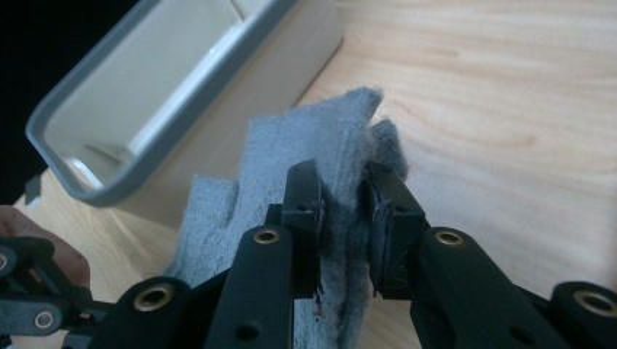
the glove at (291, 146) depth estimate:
139 millimeters
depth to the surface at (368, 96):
112 millimeters
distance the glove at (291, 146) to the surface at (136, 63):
288 millimeters
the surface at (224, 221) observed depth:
152 millimeters
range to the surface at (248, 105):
242 millimeters
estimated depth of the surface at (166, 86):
370 millimeters
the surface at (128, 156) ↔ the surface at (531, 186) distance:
373 millimeters
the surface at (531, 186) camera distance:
181 millimeters
